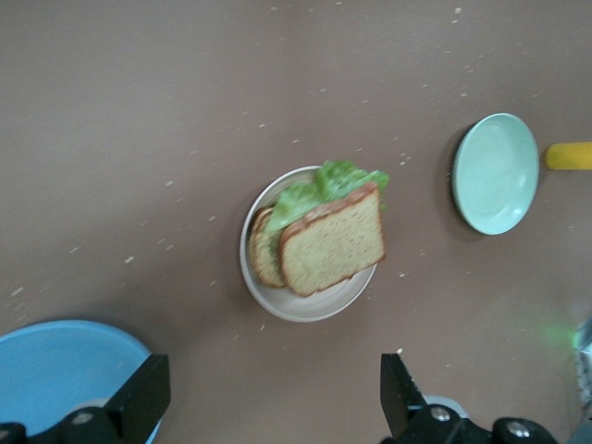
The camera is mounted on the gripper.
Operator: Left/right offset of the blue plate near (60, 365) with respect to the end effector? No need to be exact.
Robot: 24 cm left, approximately.
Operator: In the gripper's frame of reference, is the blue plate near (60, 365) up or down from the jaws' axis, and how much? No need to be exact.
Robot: Shift 10 cm down.
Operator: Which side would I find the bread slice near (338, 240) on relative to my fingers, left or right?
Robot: Right, that's it.
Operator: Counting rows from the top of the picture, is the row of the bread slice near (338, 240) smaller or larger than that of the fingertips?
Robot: The row number is smaller for the bread slice near (338, 240).
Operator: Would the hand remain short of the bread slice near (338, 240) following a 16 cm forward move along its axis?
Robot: Yes
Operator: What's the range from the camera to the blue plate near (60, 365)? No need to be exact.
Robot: Roughly 37 cm from the viewpoint.
